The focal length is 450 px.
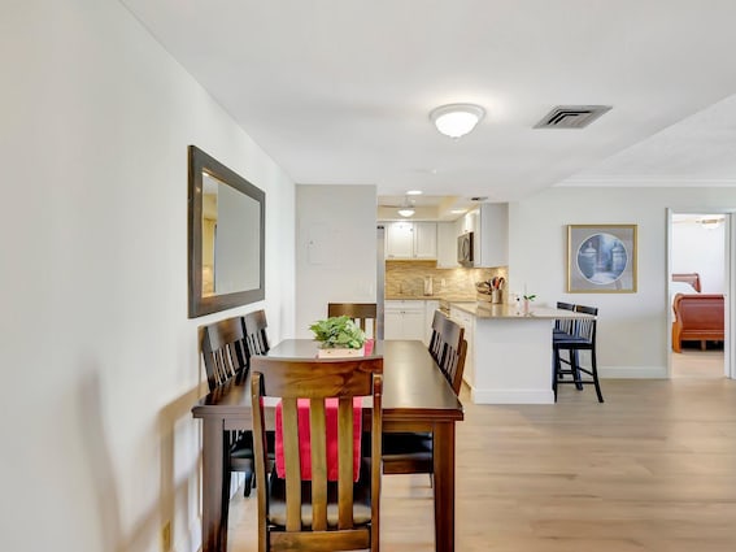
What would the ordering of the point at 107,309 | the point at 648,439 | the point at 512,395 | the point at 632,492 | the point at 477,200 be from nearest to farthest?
the point at 107,309, the point at 632,492, the point at 648,439, the point at 512,395, the point at 477,200

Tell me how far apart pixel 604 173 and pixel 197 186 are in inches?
189

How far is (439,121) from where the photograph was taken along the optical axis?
237 centimetres

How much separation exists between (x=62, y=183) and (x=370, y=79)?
1337mm

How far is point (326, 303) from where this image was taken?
4.59m

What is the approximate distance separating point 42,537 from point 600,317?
5679 mm

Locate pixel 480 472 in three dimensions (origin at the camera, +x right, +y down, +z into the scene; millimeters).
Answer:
(731, 1267, 2897)

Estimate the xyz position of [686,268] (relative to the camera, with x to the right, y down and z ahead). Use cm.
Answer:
(654, -16, 916)

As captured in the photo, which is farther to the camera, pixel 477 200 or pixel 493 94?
pixel 477 200

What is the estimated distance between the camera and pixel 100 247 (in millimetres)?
1362

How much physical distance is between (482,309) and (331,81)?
3.42m

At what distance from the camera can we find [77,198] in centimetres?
126

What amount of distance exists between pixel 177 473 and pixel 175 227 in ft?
3.32

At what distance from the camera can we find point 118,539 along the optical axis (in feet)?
4.73

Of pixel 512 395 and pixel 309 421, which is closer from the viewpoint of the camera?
pixel 309 421

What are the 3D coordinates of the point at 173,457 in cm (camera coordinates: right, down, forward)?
(-79, 74, 183)

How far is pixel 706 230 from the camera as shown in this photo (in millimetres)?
9112

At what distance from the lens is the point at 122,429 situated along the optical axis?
57.8 inches

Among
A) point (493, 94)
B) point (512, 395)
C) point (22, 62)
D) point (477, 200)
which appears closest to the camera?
point (22, 62)

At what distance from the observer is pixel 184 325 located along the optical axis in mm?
1947

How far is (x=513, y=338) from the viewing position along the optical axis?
4388 millimetres

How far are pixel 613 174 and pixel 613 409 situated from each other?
273 centimetres

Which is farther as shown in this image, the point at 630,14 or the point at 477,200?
the point at 477,200
